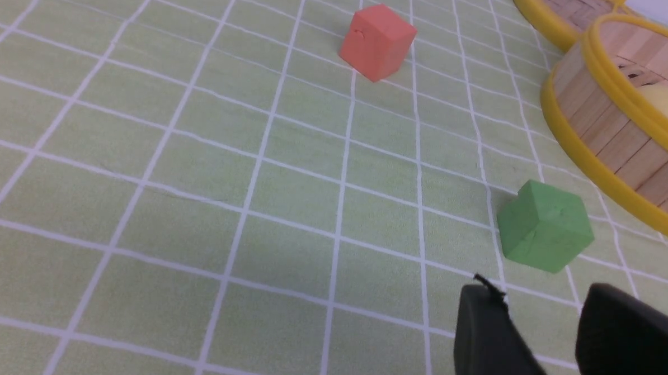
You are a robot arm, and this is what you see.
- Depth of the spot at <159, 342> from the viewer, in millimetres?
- Maybe 193 millimetres.
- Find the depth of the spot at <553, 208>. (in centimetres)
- 27.7 centimetres, roughly.
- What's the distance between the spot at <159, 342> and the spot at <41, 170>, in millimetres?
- My estimate is 97 millimetres.
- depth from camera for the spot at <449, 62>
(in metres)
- The camera is 0.426 metres from the spot at <449, 62>.
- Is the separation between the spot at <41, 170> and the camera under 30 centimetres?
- Yes.
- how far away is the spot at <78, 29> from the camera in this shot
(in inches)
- It's about 11.5 inches away.
